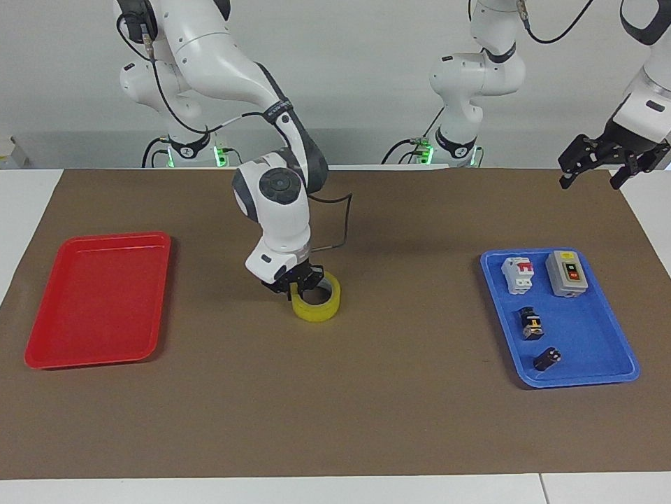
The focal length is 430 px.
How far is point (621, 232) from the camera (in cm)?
113.2
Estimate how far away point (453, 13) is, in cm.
151.6
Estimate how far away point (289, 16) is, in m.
1.501
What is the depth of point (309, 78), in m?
1.697
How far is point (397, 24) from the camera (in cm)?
154.1
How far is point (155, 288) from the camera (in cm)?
98.3
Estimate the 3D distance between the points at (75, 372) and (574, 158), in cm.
100.5
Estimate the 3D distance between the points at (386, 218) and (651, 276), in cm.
66.0
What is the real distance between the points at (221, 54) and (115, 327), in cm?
61.4
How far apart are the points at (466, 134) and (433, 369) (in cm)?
71.9
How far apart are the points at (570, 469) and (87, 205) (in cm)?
126.4
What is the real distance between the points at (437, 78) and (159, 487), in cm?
111.9
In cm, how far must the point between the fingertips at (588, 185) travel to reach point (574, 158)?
10.3
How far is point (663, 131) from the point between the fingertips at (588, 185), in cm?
20.8
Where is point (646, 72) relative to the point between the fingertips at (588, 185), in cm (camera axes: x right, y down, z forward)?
-3.3, -11.9, -17.9
